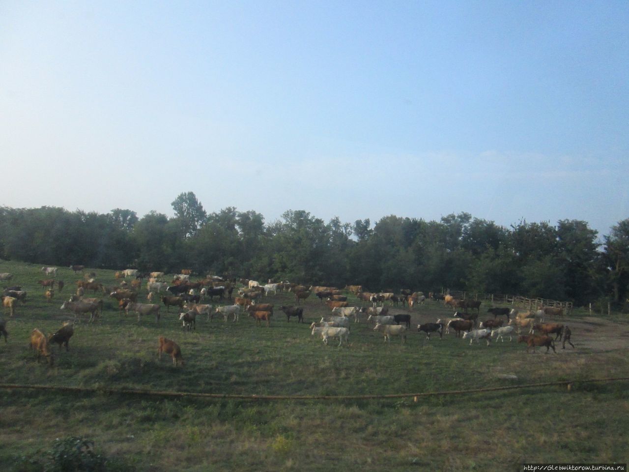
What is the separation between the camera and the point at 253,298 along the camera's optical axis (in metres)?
39.9

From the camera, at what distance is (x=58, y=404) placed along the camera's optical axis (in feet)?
50.8

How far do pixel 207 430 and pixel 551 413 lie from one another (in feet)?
37.5

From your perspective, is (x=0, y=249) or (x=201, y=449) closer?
(x=201, y=449)

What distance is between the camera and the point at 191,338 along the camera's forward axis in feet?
78.4

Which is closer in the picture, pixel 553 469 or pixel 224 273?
pixel 553 469

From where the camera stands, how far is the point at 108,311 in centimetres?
3022

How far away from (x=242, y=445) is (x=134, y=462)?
9.72 feet

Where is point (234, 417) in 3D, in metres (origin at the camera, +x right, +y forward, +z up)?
(-2.53, 15.68, -5.76)

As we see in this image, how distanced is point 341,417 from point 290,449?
13.9ft

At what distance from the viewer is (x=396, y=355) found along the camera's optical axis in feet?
76.3

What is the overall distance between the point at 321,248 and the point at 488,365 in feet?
174

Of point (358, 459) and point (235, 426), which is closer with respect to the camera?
point (358, 459)

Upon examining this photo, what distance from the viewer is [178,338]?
23719 mm

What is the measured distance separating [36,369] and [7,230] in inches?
2368

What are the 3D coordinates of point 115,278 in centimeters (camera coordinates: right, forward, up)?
(-1854, 4600, -396)

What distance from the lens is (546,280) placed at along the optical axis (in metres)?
69.4

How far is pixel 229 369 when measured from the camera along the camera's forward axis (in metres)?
19.5

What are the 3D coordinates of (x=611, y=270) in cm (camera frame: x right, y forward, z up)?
(4394, 7312, -505)

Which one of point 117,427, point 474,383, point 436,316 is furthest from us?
point 436,316

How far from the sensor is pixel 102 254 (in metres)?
72.6

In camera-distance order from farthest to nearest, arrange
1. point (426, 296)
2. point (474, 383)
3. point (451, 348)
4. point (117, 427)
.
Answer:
point (426, 296) > point (451, 348) > point (474, 383) > point (117, 427)

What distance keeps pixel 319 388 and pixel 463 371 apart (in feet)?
21.9
